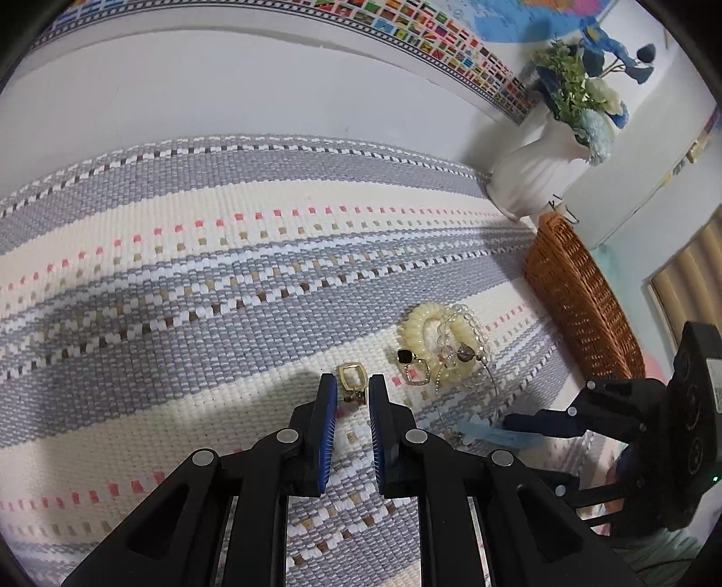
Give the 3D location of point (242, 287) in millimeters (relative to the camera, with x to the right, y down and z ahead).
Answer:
(-59, -11, 136)

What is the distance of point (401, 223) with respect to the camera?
220 mm

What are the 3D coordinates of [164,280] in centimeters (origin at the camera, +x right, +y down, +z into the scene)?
(-9.6, -1.5, 11.7)

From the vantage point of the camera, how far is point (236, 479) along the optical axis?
0.063 meters

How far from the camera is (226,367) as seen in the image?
114 millimetres

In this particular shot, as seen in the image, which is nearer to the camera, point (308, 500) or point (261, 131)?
point (308, 500)

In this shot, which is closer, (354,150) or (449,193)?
(354,150)

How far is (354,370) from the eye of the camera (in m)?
0.140

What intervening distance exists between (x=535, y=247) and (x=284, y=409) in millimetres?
280

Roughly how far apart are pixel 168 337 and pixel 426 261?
0.182 meters

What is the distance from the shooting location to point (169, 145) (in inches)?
5.58

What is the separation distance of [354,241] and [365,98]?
150 mm

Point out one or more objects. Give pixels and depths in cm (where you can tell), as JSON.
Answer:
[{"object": "cream coil band", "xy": [422, 332]}, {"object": "black-and-gold earring", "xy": [408, 361], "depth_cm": 14.6}, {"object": "gold rectangular earring", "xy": [351, 379], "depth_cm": 13.7}, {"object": "wicker basket", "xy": [582, 307], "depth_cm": 21.2}]

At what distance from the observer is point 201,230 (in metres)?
0.136

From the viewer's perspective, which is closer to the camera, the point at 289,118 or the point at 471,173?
the point at 289,118

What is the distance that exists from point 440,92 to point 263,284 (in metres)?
0.274

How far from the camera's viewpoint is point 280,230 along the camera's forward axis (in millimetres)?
162

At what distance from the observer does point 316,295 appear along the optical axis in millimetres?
153
